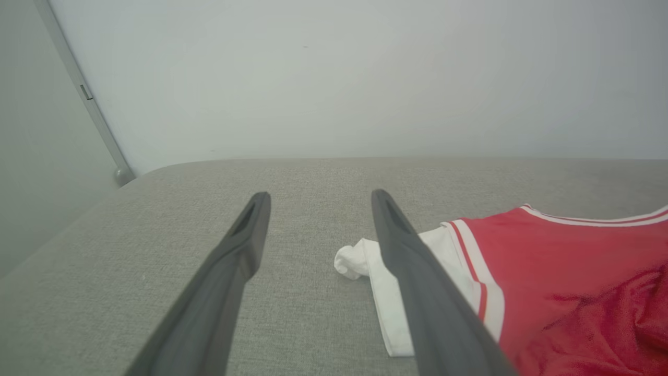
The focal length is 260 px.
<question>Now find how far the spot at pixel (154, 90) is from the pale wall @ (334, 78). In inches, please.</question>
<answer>Roughly 16.6 in in a straight line.</answer>
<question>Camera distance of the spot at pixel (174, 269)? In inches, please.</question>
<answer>Maybe 9.2 in.</answer>
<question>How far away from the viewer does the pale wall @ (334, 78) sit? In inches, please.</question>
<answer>Depth: 21.0 in.</answer>
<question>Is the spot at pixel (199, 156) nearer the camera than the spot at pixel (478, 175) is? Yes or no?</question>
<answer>No.</answer>
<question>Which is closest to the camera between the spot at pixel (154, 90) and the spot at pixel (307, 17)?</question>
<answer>The spot at pixel (307, 17) sits closer.</answer>
